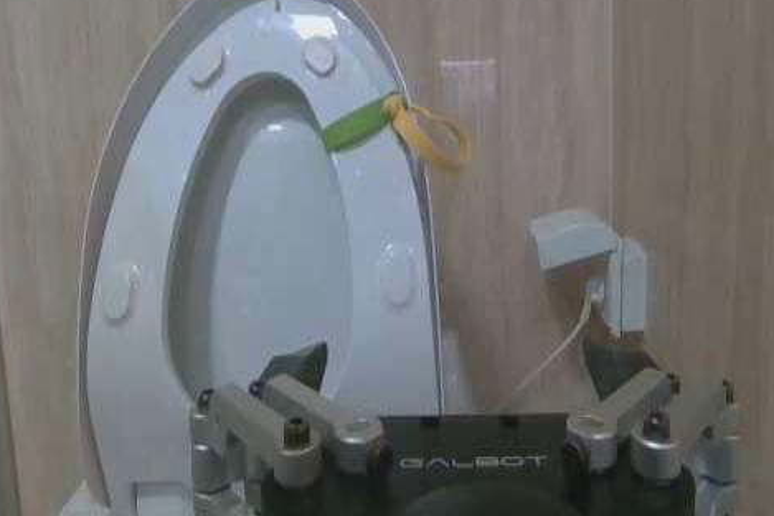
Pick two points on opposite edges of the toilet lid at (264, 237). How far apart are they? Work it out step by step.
Actual span: about 36.4 cm
Opposite edges: (85, 247), (430, 229)
Apparent span = sqrt((430 - 85)^2 + (247 - 229)^2) = 345 px
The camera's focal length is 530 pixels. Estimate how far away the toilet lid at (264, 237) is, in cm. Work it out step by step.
Distance = focal length * actual span / apparent span = 530 * 36.4 / 345 = 55.9 cm
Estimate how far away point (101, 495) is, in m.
0.578
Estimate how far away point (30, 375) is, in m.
0.893
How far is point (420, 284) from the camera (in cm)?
54.5
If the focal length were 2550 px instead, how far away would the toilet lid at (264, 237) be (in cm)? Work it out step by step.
Distance = focal length * actual span / apparent span = 2550 * 36.4 / 345 = 269.0 cm
